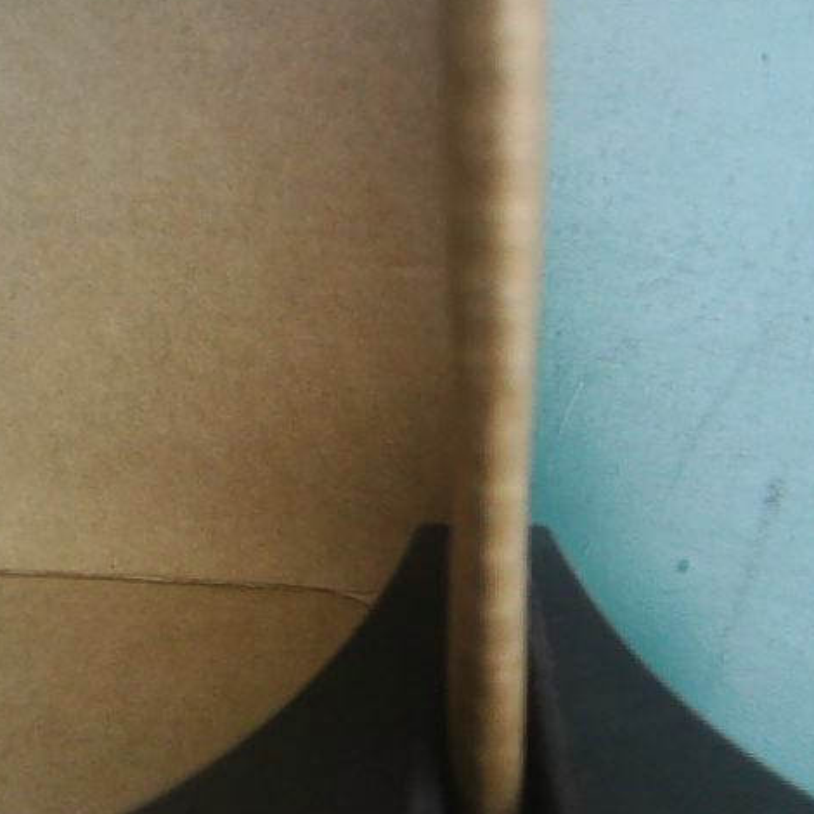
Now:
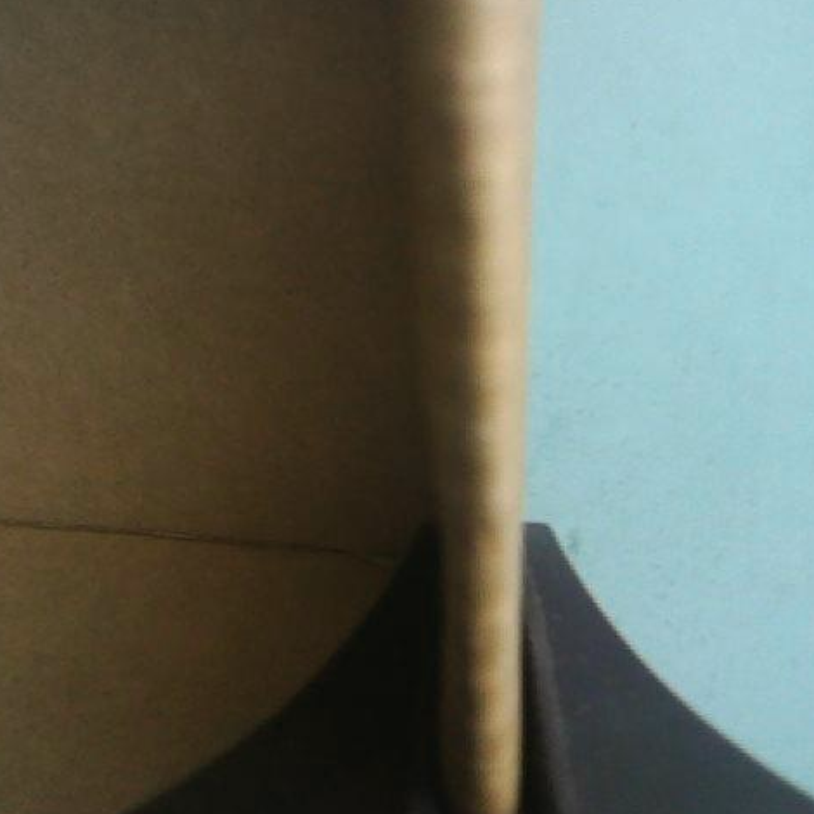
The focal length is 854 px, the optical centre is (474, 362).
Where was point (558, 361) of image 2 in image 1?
[785, 240]
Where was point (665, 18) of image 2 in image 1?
out of view
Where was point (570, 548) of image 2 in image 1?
[771, 496]
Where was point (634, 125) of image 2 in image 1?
out of view
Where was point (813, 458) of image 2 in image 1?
out of view
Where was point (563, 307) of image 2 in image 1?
[803, 161]
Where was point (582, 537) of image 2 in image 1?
[790, 484]
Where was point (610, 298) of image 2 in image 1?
out of view
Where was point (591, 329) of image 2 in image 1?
out of view
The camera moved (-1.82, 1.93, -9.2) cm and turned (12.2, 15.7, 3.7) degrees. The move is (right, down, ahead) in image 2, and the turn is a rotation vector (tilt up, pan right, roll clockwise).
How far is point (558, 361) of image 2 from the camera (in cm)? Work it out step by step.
Same point in image 1: (785, 240)
Lens distortion: small
Corrected for the turn = (785, 240) rotated by (-12.2, -15.7, -3.7) degrees = (534, 414)
Disparity in y = 414 − 361 = 53 px
Pixels from centre = 414 − 362 = 52 px
Depth = (focal length × move down − pixels from centre × move ahead) ÷ disparity = (854 × 1.93 − 52 × (-9.2)) ÷ 53 = (1648.22 − (-478.4)) ÷ 53 = 2126.62 ÷ 53 = 40.1 cm
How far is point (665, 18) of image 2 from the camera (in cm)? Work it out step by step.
Same point in image 1: out of view, so can't triangulate
Estimated depth ≈ 46.2 cm
